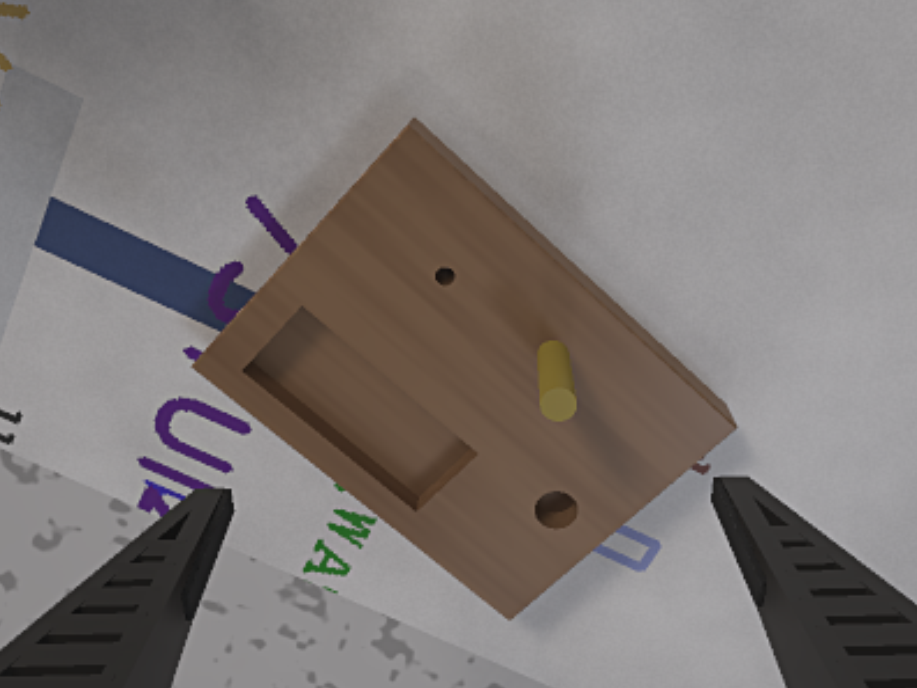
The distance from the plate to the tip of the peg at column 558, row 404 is 23 millimetres.
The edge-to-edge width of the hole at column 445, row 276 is 4 millimetres.
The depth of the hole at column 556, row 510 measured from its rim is 6 millimetres.
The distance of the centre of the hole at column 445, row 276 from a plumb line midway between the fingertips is 23 millimetres.
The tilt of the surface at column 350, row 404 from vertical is 90°.
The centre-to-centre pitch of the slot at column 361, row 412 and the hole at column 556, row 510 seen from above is 49 millimetres.
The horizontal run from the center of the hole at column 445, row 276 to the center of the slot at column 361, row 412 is 37 millimetres.
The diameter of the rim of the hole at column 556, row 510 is 10 millimetres.
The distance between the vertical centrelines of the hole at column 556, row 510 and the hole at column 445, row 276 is 60 millimetres.
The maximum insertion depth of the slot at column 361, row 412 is 6 millimetres.
